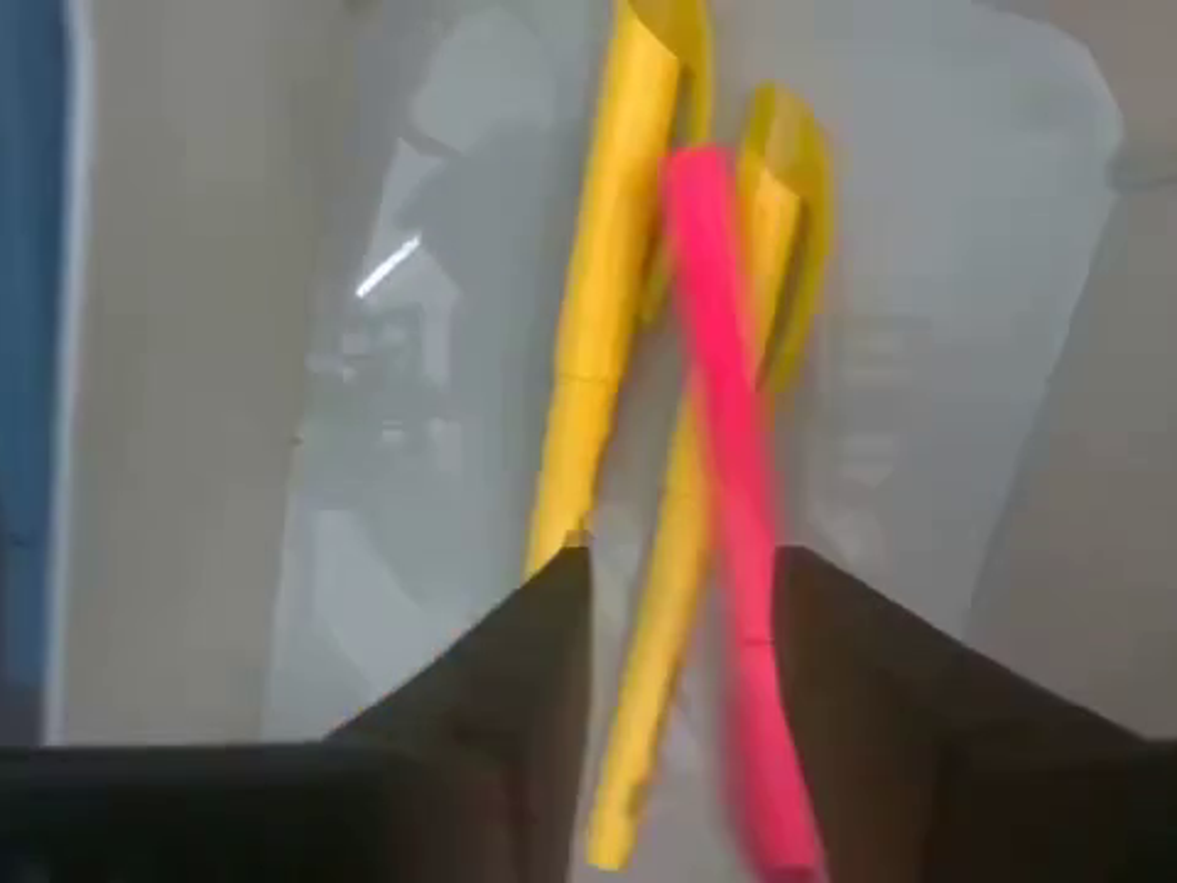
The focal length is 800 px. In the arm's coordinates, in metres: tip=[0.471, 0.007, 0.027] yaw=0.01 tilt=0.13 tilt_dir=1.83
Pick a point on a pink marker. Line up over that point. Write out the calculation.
Pink marker: at (768, 793)
Spot straight below the gripper: (680, 531)
Error right in the image ≈ 0.017 m
Error up in the image ≈ -0.047 m
Image right, in the arm's axes = (cos(yaw), sin(yaw)) = (cos(0.01), sin(0.01)) = (1.000, 0.010)
Image up, in the arm's axes = (-sin(yaw), cos(yaw)) = (-0.010, 1.000)
Move = error right × image right + error up × image up = 0.017 × (1.000, 0.010) + (-0.047) × (-0.010, 1.000) = (0.017, -0.047) m
Goal = tip + move = (0.471, 0.007) + (0.017, -0.047) = (0.488, -0.040) m
Length of the move = √(0.017² + (-0.047)²) = 0.050 m
Lined up already (within 0.02 m)? 0.050 ≥ 0.02, so no
